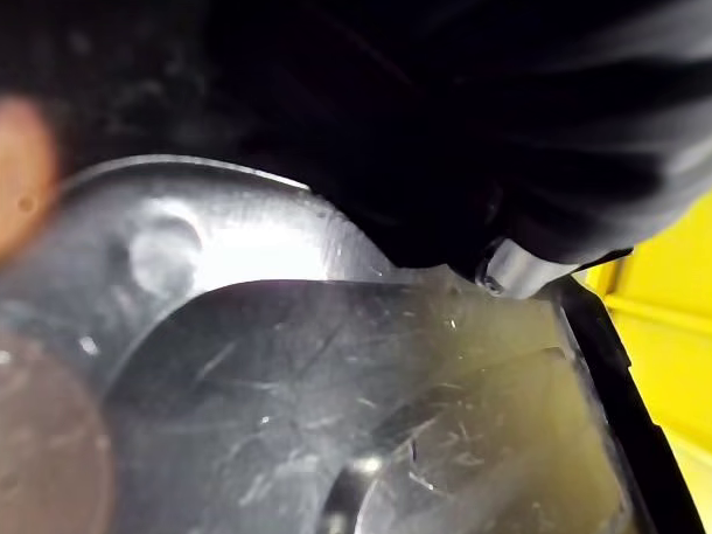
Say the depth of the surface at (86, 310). ~7.7 centimeters.
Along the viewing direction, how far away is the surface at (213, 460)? ~8.4 centimeters.
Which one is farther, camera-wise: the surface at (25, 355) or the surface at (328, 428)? The surface at (328, 428).
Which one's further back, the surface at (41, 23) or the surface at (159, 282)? The surface at (159, 282).
